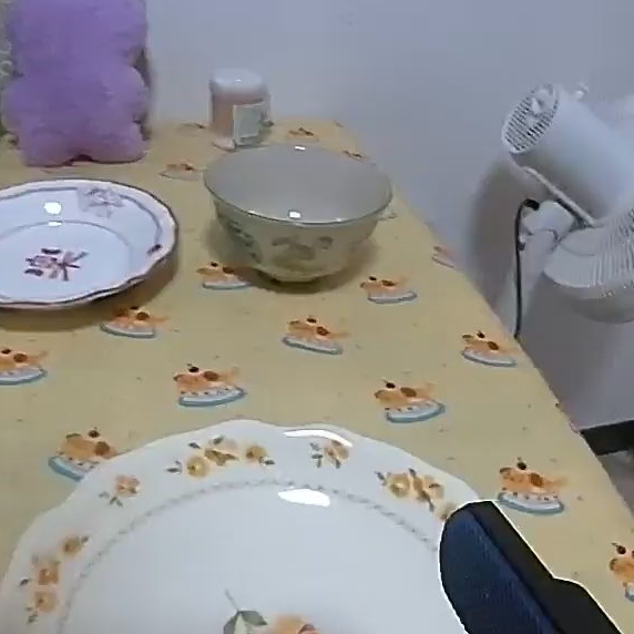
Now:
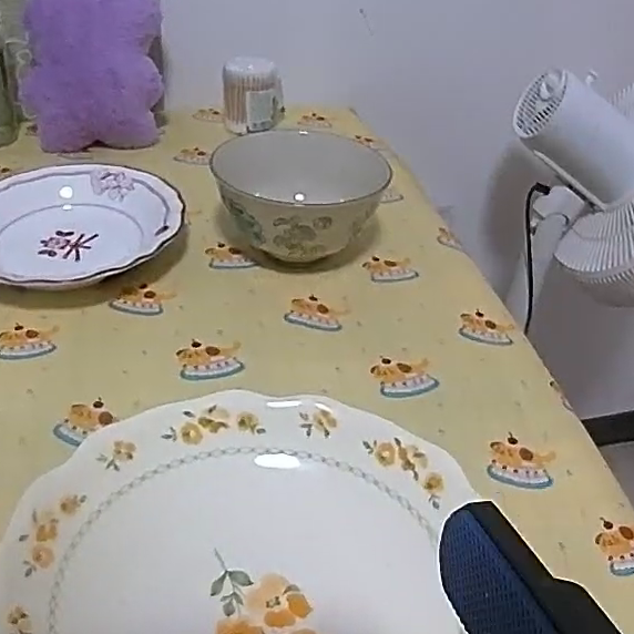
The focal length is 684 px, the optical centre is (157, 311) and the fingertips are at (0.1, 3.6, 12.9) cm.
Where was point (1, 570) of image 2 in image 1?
[2, 617]
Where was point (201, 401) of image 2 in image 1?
[206, 432]
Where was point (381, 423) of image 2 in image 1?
[395, 453]
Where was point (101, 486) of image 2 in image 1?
[104, 523]
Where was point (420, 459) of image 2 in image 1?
[436, 489]
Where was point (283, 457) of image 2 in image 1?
[294, 490]
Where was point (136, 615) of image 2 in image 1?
out of view
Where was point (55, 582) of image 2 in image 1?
[59, 628]
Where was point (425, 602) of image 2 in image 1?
out of view
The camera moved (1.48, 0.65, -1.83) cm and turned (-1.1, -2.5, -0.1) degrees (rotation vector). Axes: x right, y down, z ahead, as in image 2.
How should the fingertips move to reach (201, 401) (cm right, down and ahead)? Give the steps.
Match in image 1: (206, 432)
Lens distortion: small
Corrected for the turn = (206, 432) rotated by (1.1, 2.5, 0.1) degrees = (236, 419)
Shift in x = 236 - 201 = 35 px
Pixels from centre = 236 - 157 = 79 px
Depth = (focal length × move right - pixels from centre × move ahead) / shift = (684 × 1.48 - 79 × (-1.83)) / 35 = (1012.32 - (-144.57)) / 35 = 1156.89 / 35 = 33.1 cm
Right of the camera = (x - centre x) × depth / focal length = (201 - 157) × 33.1 / 684 = 2.1 cm
Down from the camera = (y - centre y) × depth / focal length = (401 - 311) × 33.1 / 684 = 4.4 cm
Offset = (right, down, depth) - fingertips = (2.1, 4.4, 33.1) - (0.1, 3.6, 12.9) = (2.0, 0.8, 20.2) cm
Is that point where the fingertips would close? no
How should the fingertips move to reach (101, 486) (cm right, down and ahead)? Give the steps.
Match in image 1: (104, 523)
Lens distortion: small
Corrected for the turn = (104, 523) rotated by (1.1, 2.5, 0.1) degrees = (134, 508)
Shift in x = 134 - 101 = 33 px
Pixels from centre = 134 - 157 = -23 px
Depth = (focal length × move right - pixels from centre × move ahead) / shift = (684 × 1.48 - (-23) × (-1.83)) / 33 = (1012.32 - 42.09) / 33 = 970.23 / 33 = 29.4 cm
Right of the camera ≈ -2.5 cm
Down from the camera ≈ 7.7 cm
Offset = (right, down, depth) - fingertips = (-2.5, 7.7, 29.4) - (0.1, 3.6, 12.9) = (-2.6, 4.1, 16.5) cm
Is that point where the fingertips would close? no
